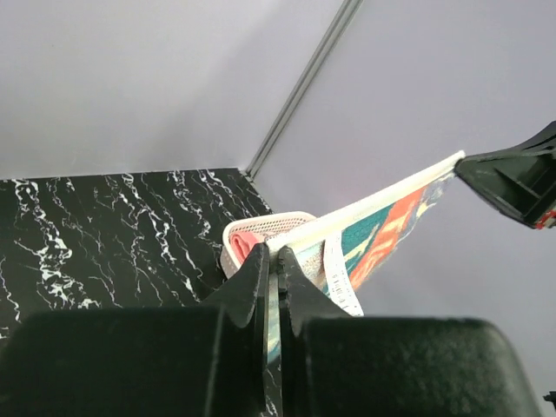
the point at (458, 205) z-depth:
76.1 centimetres
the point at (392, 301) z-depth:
89.8 centimetres
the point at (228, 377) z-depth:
4.6 centimetres
